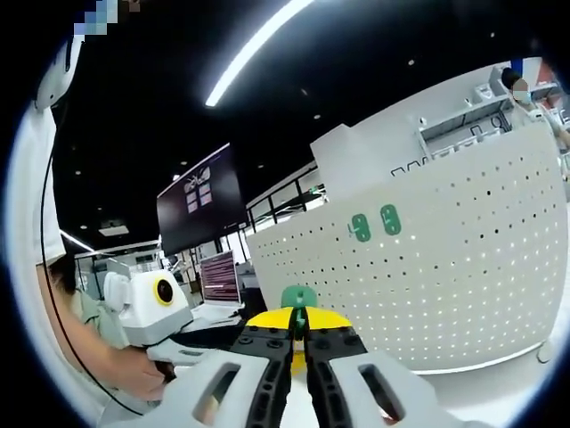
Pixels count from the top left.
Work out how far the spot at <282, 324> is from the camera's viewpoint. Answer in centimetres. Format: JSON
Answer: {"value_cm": 8.2}
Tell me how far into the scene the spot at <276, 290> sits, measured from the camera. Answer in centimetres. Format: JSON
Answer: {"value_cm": 45.9}
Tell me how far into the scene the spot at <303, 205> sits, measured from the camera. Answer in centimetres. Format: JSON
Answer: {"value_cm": 418.2}
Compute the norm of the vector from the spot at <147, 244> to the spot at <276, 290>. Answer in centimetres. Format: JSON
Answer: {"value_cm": 595.9}
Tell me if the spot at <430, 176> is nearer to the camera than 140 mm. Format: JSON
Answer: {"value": false}
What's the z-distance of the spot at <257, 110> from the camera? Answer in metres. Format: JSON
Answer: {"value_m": 2.249}
